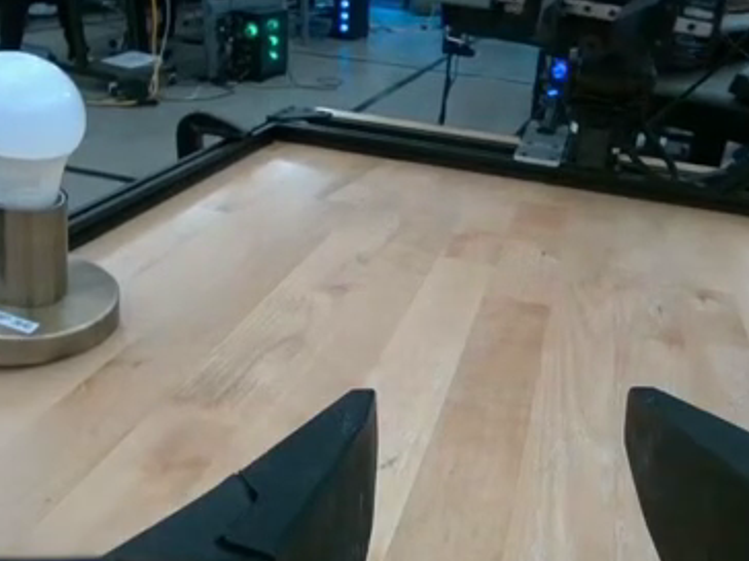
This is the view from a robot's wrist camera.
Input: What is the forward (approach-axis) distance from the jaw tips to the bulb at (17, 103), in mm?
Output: 237 millimeters.
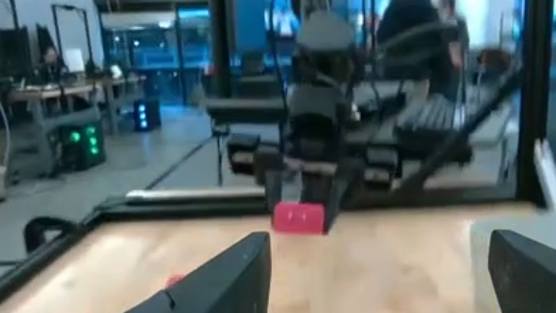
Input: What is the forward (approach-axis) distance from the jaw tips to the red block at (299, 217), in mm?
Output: 291 millimeters.
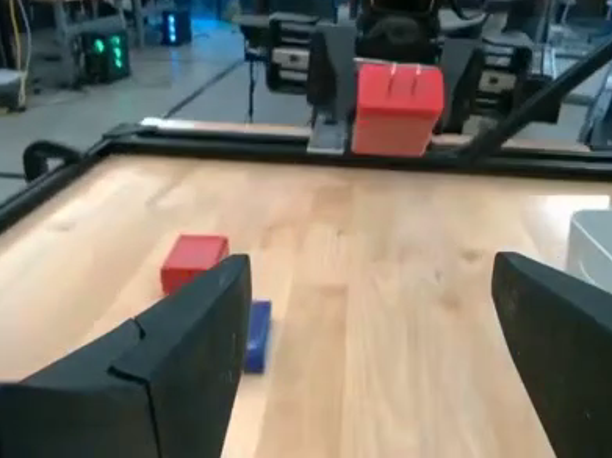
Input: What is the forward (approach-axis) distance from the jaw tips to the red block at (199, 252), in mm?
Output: 289 millimeters.
